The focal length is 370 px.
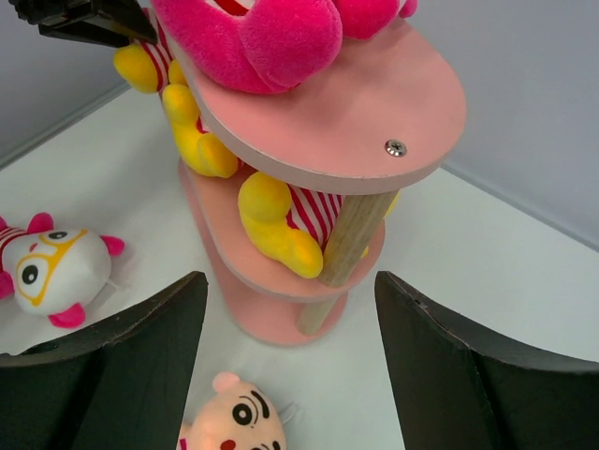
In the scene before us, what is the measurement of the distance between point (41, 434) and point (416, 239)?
608 millimetres

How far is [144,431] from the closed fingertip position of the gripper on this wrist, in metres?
0.08

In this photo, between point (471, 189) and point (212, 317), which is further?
point (471, 189)

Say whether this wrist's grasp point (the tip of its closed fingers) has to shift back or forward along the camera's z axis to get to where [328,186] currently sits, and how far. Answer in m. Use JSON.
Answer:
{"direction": "forward", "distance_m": 0.055}

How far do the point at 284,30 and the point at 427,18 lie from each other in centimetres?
52.3

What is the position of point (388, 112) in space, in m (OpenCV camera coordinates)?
(0.056, -0.072, 0.229)

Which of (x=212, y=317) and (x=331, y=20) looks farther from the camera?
(x=212, y=317)

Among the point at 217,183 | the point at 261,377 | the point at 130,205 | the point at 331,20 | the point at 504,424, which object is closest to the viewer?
the point at 504,424

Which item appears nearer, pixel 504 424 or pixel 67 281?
pixel 504 424

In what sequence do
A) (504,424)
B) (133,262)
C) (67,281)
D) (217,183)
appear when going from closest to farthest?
1. (504,424)
2. (217,183)
3. (67,281)
4. (133,262)

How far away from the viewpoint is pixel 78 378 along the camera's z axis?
2.39 inches

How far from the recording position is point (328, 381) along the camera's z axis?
1.570ft

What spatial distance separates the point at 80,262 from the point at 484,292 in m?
0.58

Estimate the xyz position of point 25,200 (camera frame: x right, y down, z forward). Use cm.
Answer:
(-42.3, -4.3, 56.1)

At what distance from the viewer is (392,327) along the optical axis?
123mm

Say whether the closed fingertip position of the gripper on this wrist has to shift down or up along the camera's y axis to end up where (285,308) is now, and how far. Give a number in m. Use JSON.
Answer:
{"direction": "down", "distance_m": 0.091}

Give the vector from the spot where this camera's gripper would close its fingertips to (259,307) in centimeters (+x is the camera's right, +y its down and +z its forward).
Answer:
(-5.1, 8.8, 35.4)

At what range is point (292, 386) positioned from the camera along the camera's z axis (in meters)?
0.47

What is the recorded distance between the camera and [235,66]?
19.5 centimetres

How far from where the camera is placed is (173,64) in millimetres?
365

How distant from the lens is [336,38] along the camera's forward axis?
0.532 ft

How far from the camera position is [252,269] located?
33.7cm

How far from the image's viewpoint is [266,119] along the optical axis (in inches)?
8.34

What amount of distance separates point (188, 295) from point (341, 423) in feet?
1.34

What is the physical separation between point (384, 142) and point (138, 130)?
22.76 inches

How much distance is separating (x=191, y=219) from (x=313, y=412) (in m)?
0.33

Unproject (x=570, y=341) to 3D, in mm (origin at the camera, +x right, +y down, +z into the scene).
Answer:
(415, 174, 554)
